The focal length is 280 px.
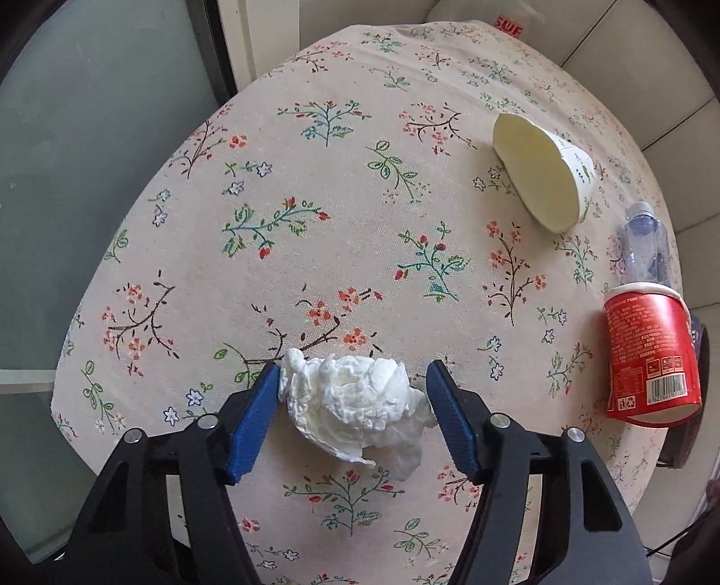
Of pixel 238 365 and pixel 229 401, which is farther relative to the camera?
pixel 238 365

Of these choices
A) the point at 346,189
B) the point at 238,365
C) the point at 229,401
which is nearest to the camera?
the point at 229,401

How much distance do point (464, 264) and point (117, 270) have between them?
0.197m

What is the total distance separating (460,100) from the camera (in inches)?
6.54

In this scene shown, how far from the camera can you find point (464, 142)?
157 millimetres

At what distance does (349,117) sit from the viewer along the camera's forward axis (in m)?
0.149

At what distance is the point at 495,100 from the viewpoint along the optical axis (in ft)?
0.571

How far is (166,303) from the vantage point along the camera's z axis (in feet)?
0.388

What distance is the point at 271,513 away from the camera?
0.107 metres

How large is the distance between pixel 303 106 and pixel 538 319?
20.0cm

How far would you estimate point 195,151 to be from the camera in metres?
0.132

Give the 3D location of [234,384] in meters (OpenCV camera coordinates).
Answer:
(-0.057, 0.041, 0.117)

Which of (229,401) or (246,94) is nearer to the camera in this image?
(229,401)

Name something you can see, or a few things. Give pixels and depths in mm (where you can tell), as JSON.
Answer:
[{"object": "glass door", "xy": [90, 180]}, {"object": "flowered tablecloth", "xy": [342, 189], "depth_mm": 140}, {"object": "squashed paper cup", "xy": [540, 176], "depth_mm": 132}, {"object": "crumpled white tissue", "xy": [356, 405], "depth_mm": 97}, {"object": "clear plastic bottle", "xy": [644, 243]}, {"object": "red noodle cup", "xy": [648, 360]}]

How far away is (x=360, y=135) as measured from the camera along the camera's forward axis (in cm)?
14.8

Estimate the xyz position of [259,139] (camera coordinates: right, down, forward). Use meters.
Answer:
(-0.057, -0.095, 0.139)

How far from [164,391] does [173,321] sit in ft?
0.121
